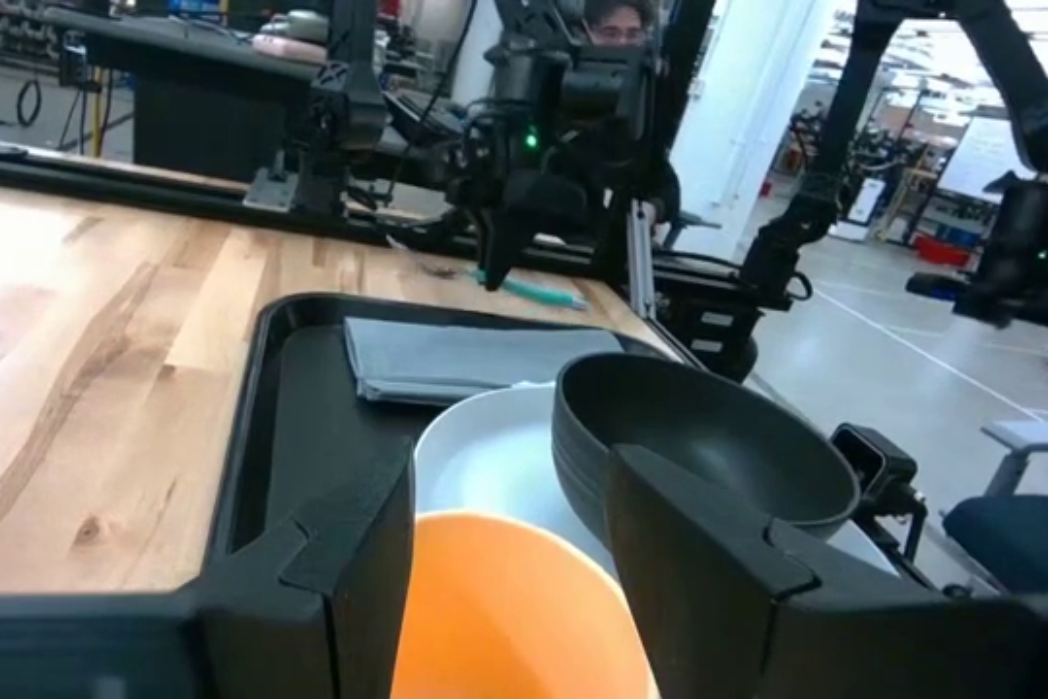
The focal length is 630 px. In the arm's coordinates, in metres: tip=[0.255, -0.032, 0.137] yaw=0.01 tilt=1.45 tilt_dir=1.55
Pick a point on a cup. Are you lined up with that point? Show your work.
Cup: pixel (505, 602)
Spot straight below the gripper: below the picture
Offset right in the picture ≈ 0.031 m
Offset up in the picture ≈ 0.066 m
Picture right, in the arm's axes = (cos(yaw), sin(yaw)) = (cos(0.01), sin(0.01)) = (1.000, 0.010)
Picture up, in the arm's axes = (-sin(yaw), cos(yaw)) = (-0.010, 1.000)
Move = offset right × picture right + offset up × picture up = 0.031 × (1.000, 0.010) + 0.066 × (-0.010, 1.000) = (0.030, 0.066) m
Goal = tip + move = (0.255, -0.032) + (0.030, 0.066) = (0.285, 0.034) m
Length of the move = √(0.030² + 0.066²) = 0.072 m
Lined up (within 0.02 m)? 0.072 ≥ 0.02, so no
